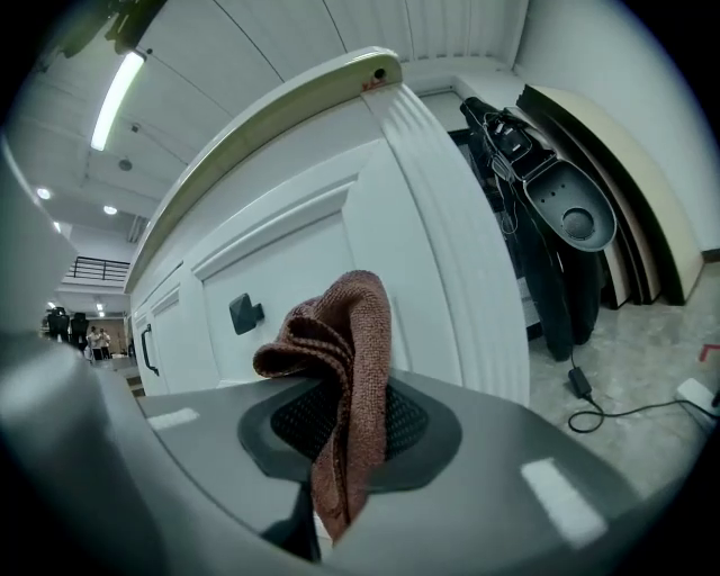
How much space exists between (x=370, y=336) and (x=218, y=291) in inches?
7.19

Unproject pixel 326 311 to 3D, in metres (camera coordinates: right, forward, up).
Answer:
(-0.018, 0.088, -0.016)

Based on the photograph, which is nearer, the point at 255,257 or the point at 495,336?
the point at 495,336

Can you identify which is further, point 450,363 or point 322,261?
point 322,261

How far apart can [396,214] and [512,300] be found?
0.097 meters

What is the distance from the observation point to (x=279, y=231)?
134 mm

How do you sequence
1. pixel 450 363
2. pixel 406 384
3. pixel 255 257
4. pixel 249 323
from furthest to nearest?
pixel 255 257, pixel 249 323, pixel 450 363, pixel 406 384

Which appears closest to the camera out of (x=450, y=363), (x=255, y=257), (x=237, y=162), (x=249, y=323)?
(x=450, y=363)

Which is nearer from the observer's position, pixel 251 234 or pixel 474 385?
pixel 474 385

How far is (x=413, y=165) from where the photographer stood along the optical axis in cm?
10.8

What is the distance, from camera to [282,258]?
13.5cm

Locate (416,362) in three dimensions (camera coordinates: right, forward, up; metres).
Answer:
(0.037, 0.100, -0.053)

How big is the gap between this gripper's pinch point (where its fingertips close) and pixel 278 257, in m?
0.102

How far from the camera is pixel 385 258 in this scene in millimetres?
110

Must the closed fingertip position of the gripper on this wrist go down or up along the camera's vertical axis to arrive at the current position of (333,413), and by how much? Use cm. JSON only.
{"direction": "down", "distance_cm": 2.4}

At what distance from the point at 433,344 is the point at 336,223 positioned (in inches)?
4.26

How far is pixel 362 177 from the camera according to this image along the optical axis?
11.4 cm

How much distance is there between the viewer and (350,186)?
0.116m

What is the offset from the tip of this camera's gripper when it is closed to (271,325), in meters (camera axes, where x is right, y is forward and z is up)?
(-0.071, 0.030, 0.014)

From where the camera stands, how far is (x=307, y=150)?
14.0 centimetres

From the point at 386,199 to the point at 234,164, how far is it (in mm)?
223

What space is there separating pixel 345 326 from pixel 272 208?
4.74 inches

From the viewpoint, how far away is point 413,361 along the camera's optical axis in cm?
10.1

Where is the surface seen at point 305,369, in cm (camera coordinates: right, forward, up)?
(-3.0, 8.3, -4.8)

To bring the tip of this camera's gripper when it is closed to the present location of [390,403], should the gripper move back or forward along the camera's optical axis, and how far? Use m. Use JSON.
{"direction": "back", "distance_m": 0.035}

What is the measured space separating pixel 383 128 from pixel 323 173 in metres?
0.069

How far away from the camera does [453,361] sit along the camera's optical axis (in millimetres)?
94
